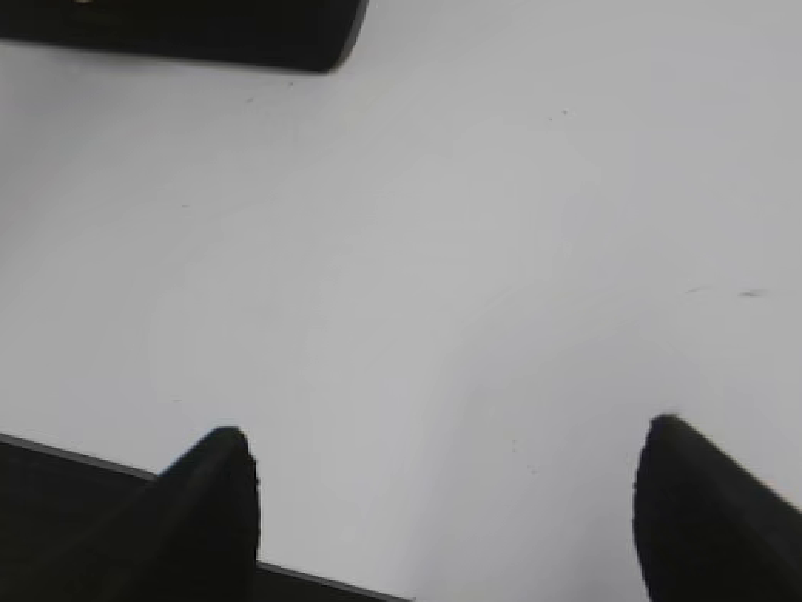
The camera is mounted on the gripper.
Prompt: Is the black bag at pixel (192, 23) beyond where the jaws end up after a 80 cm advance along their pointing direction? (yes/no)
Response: no

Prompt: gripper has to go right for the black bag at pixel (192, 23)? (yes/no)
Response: no

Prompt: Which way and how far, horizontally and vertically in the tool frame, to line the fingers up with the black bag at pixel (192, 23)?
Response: left by 13.7 cm, then up by 5.0 cm

